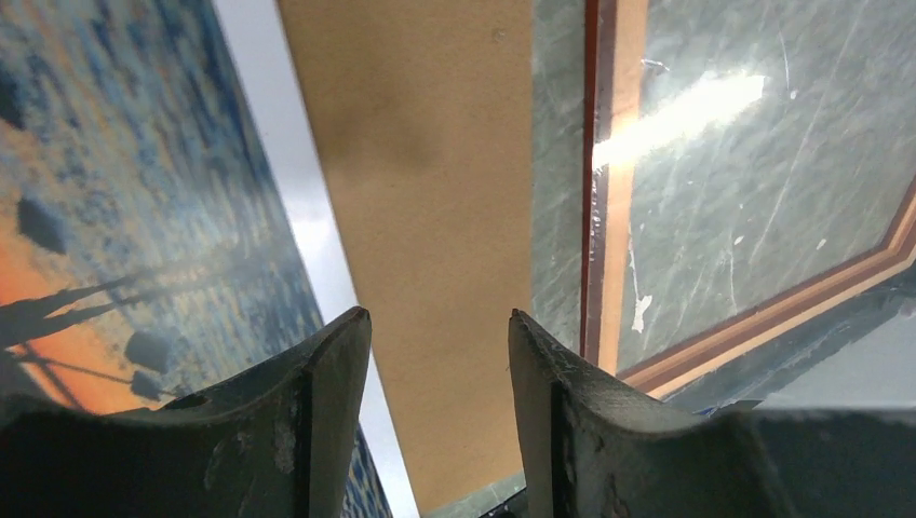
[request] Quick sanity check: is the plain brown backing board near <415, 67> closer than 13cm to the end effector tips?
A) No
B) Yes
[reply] B) Yes
